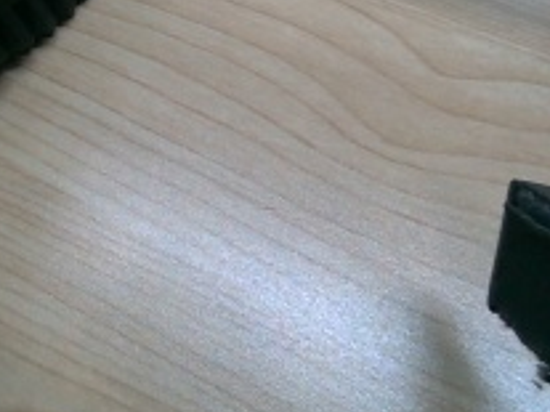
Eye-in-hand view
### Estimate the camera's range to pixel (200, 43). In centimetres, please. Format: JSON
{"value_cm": 15.2}

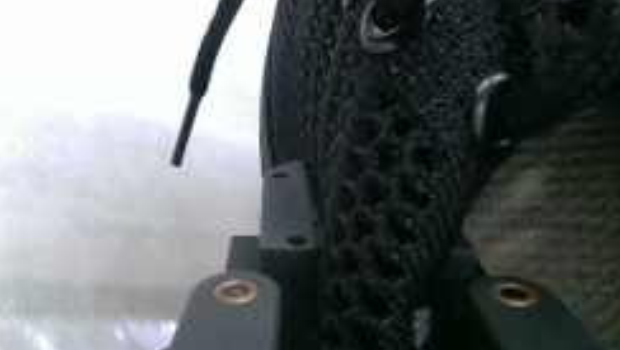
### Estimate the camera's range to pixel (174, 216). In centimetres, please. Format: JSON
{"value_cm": 43.8}

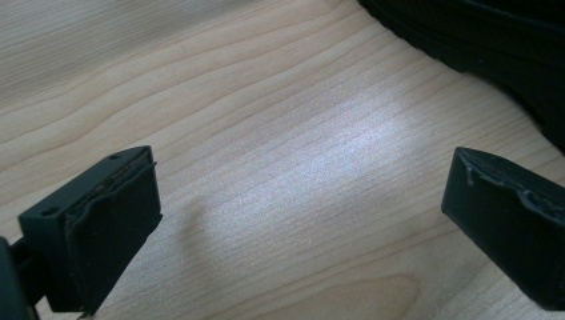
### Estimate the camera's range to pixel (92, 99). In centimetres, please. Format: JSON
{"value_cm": 13.4}

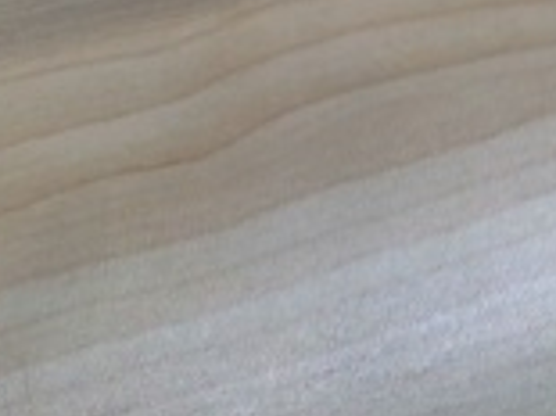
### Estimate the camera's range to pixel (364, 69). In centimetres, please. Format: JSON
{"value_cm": 15.8}

